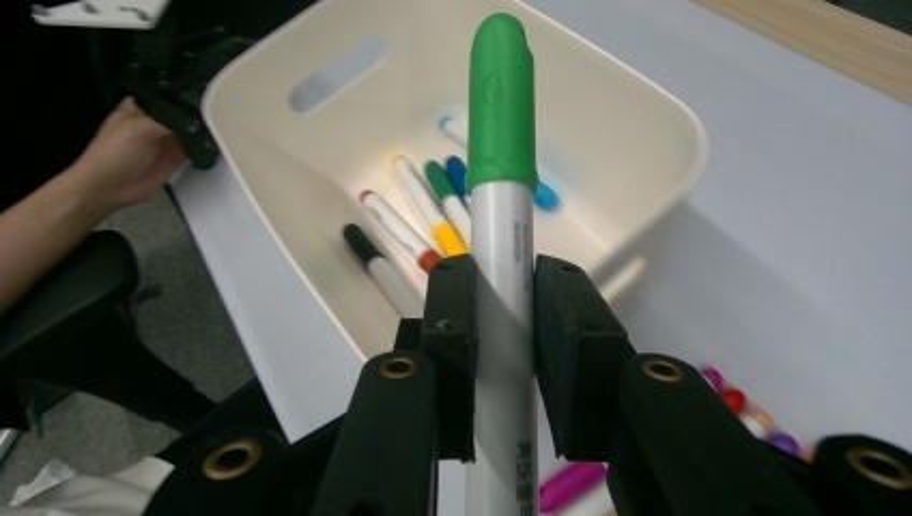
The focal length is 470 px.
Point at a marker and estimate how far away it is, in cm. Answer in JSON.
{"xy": [500, 162], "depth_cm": 10.0}
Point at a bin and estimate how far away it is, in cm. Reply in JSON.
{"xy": [654, 134], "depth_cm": 23.9}
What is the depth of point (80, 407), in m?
1.205
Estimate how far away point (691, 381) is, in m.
0.064
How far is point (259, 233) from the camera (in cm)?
42.6
